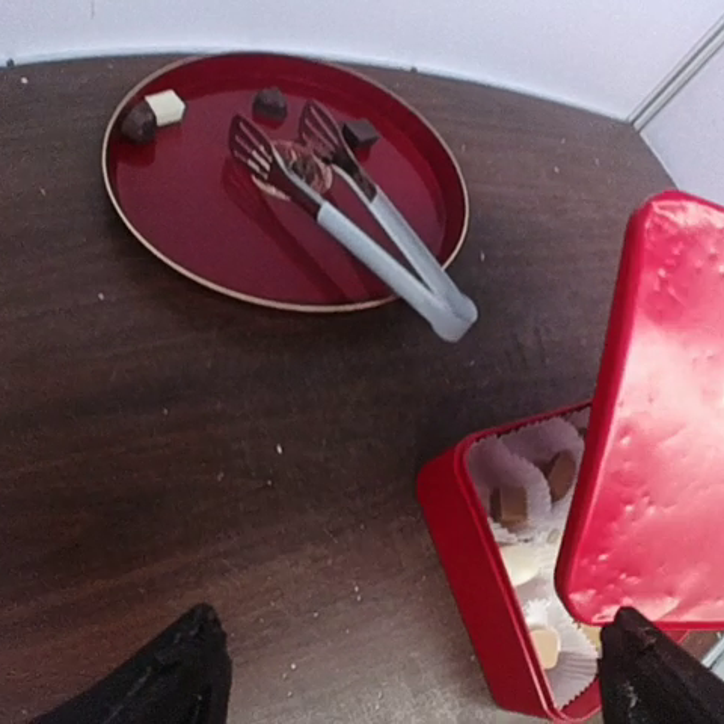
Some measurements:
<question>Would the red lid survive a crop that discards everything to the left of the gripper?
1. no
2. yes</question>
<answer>2</answer>
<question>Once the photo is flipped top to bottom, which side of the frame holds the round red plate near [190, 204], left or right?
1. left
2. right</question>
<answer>1</answer>
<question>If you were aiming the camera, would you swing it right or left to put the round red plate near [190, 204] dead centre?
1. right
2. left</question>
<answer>2</answer>
